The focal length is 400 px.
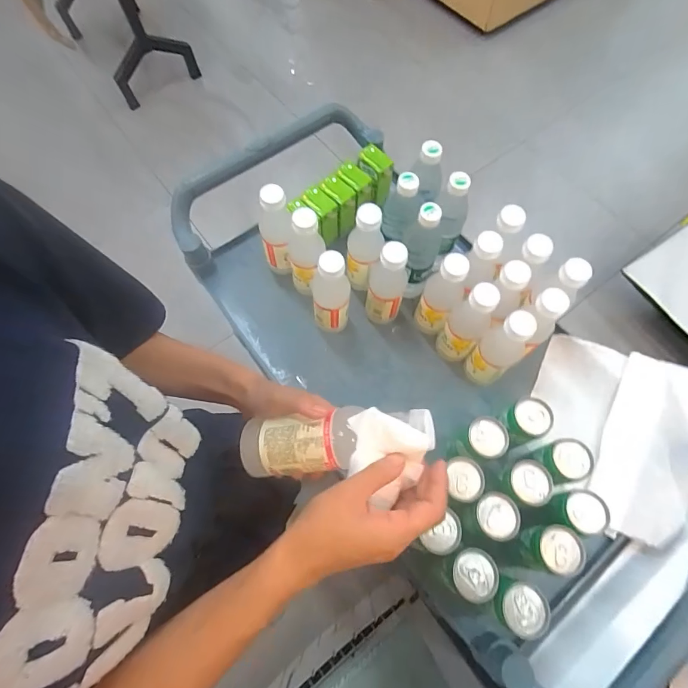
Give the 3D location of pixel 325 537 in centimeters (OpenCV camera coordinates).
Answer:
(-1.5, 16.0, 32.8)

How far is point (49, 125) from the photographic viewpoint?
62.34 inches

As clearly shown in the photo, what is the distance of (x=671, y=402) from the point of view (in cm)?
66.3

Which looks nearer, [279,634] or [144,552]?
[144,552]

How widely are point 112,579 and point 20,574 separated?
0.085m

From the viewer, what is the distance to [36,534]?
0.233 m

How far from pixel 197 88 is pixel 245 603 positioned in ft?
8.468

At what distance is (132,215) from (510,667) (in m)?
1.994

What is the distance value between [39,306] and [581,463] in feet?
2.008

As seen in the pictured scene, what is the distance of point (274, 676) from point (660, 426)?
1213 mm

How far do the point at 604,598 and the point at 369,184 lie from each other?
803mm

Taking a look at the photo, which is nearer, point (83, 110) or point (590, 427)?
point (590, 427)

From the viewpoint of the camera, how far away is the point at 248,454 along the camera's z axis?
43.4cm

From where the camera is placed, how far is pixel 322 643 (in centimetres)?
122.0

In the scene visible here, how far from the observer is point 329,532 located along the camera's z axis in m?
0.329

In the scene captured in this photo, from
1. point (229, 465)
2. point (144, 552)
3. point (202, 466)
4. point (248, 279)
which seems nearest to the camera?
point (144, 552)

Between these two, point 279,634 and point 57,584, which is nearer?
point 57,584

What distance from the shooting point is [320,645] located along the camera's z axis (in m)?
1.215

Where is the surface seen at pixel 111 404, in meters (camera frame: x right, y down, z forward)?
(-0.177, 0.046, 0.302)

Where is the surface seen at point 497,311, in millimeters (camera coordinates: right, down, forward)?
(260, -55, 674)

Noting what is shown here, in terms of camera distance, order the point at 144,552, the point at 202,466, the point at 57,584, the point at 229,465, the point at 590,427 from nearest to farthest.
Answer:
the point at 57,584 → the point at 144,552 → the point at 202,466 → the point at 229,465 → the point at 590,427

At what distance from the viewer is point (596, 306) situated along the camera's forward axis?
1.762m

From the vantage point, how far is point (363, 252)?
27.62 inches
